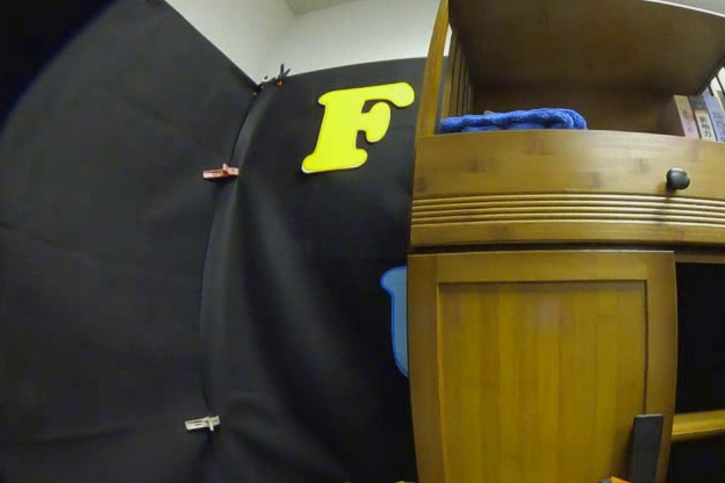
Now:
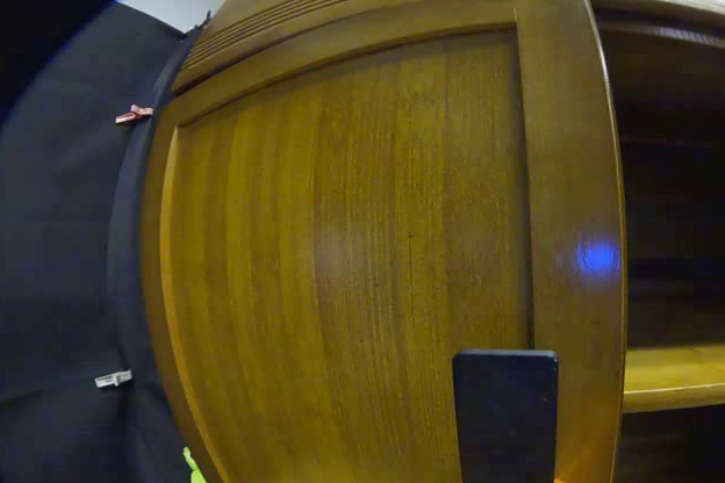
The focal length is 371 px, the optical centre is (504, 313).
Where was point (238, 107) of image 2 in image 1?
[498, 287]
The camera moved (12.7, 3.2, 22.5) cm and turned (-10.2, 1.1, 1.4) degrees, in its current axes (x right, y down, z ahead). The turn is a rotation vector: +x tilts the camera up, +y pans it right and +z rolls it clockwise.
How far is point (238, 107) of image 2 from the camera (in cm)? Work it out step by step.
In image 1: (498, 287)
Lens distortion: too large to triangulate
Estimated depth ≈ 12.9 cm
